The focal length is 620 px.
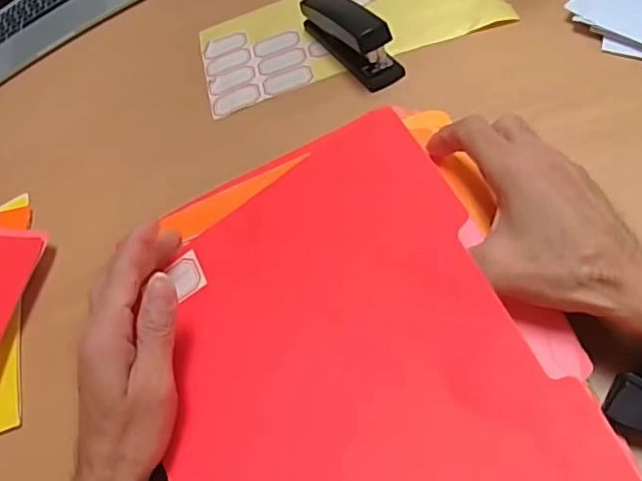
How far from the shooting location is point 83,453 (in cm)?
31.5

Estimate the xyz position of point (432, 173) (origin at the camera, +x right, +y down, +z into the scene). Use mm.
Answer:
(63, -39, 350)

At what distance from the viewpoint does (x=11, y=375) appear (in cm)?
42.8

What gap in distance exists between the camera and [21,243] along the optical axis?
476 mm

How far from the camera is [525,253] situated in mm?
306

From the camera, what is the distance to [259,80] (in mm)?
524

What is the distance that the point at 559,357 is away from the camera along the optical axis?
12.19 inches

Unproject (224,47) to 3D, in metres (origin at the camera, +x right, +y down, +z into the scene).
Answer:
(-0.094, -0.184, 0.560)

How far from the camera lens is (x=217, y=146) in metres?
0.494

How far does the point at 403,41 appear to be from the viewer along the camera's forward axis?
0.519m

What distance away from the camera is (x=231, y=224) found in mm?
395
